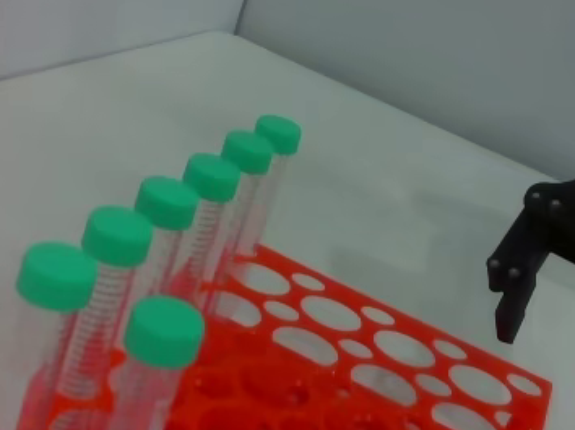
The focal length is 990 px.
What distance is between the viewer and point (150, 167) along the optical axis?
631 millimetres

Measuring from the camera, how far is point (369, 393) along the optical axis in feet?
1.284

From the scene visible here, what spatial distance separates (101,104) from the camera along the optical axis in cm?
69.4

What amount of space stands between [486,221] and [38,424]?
0.498 m

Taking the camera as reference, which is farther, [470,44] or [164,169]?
[470,44]

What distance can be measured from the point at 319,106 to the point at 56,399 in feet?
1.837

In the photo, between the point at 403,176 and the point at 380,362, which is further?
the point at 403,176

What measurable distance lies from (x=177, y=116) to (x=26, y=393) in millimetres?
444

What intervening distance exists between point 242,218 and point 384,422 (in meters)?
0.104

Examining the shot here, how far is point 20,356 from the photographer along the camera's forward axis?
29.0 centimetres

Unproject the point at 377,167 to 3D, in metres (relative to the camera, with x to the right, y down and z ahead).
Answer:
(0.070, -0.037, 0.765)

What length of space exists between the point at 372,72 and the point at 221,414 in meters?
0.614

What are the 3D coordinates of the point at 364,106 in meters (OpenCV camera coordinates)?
(0.070, -0.098, 0.893)

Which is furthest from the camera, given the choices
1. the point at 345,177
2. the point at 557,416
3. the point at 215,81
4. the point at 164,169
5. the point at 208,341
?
the point at 215,81

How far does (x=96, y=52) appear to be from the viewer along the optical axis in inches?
30.05

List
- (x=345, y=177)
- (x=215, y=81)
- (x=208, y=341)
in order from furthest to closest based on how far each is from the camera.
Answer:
1. (x=215, y=81)
2. (x=345, y=177)
3. (x=208, y=341)

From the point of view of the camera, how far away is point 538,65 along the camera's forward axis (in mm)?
861

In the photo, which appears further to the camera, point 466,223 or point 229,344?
point 466,223

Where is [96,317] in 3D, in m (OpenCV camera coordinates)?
(-0.060, 0.032, 0.311)

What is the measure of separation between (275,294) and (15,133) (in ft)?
0.824

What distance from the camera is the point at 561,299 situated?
0.666m

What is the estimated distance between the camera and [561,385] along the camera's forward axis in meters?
0.563

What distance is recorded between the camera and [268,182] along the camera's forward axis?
430 millimetres
